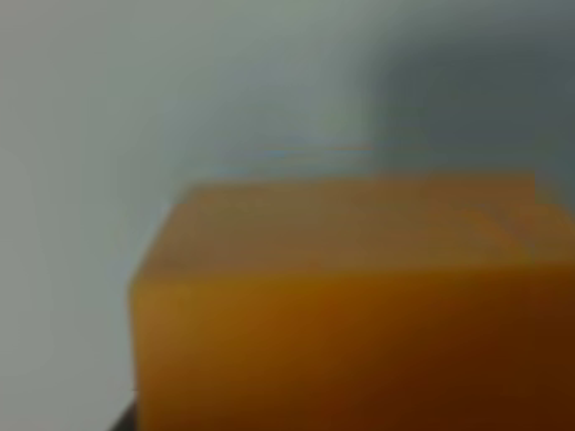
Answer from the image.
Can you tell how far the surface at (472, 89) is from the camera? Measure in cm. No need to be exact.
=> Approx. 20 cm.
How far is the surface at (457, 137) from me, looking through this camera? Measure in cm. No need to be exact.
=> Approx. 20 cm.
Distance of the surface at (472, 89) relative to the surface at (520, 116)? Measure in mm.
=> Approx. 11 mm.
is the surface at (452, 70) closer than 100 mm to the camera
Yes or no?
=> No.
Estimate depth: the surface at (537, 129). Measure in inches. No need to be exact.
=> Approx. 8 in.
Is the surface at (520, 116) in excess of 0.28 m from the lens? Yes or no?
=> No.
